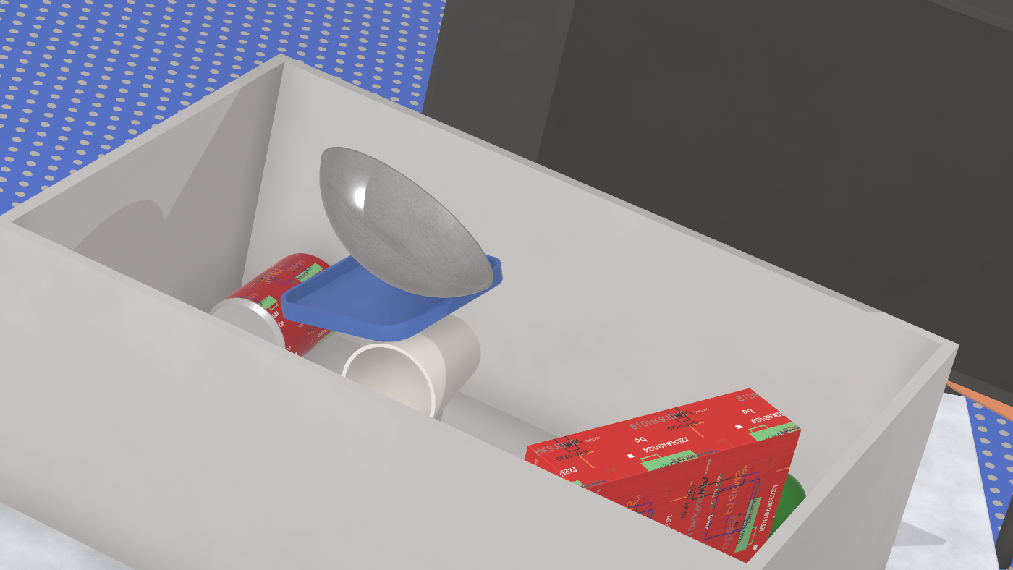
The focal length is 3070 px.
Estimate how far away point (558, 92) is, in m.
2.523
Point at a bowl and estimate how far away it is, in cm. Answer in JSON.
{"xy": [399, 228], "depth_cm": 237.4}
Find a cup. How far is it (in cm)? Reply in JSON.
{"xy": [420, 365], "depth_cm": 227.9}
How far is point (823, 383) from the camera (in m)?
2.347
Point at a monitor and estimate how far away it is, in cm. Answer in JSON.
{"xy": [810, 145], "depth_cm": 244.5}
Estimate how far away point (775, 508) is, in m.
2.273
